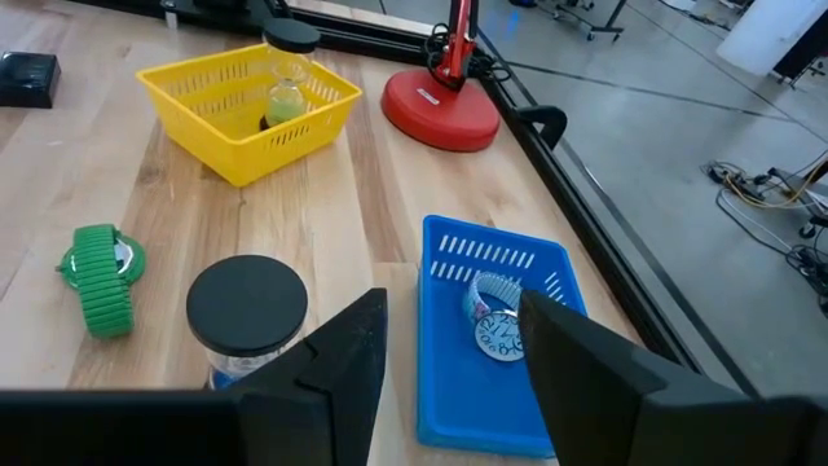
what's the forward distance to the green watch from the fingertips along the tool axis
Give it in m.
0.114 m
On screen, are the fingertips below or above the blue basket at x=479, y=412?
Above
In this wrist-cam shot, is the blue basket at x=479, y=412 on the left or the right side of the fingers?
Right
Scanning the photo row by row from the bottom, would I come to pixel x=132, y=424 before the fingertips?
Yes
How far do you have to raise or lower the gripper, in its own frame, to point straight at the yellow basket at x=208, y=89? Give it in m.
Up 0.047 m
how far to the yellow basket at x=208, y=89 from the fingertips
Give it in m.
0.361 m
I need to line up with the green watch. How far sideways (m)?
Left 0.181 m
